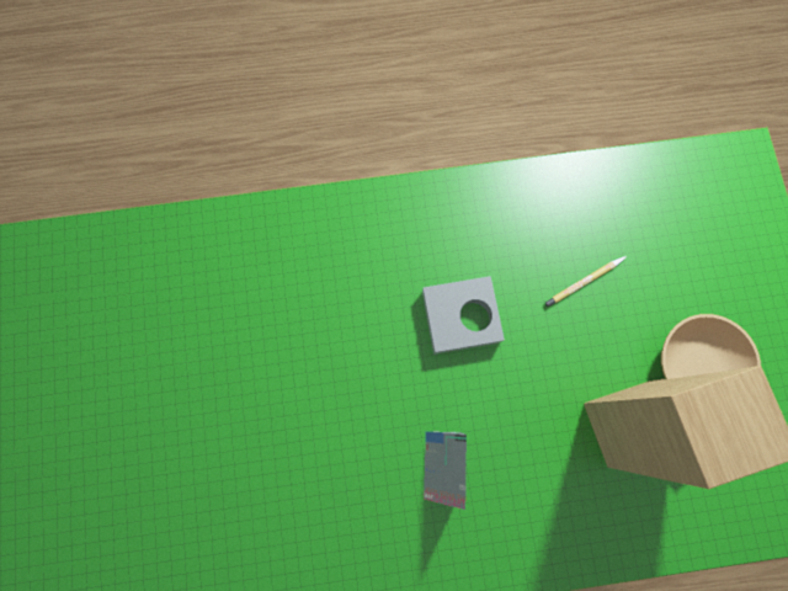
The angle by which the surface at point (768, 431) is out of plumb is 90 degrees.
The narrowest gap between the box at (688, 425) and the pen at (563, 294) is 128 millimetres.
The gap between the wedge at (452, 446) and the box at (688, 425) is 162 millimetres.
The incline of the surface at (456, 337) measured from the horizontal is 0 degrees.
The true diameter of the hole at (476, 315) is 41 millimetres.
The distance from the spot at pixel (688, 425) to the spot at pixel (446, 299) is 317 millimetres.
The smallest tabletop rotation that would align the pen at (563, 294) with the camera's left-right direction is 31 degrees.
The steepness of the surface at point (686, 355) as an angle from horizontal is 0 degrees.
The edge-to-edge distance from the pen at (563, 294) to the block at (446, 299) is 66 millimetres.
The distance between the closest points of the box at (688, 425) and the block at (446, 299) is 127 millimetres.
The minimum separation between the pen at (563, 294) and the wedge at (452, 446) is 197 millimetres.
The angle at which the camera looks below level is 78 degrees.
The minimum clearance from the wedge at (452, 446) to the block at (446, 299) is 96 millimetres.
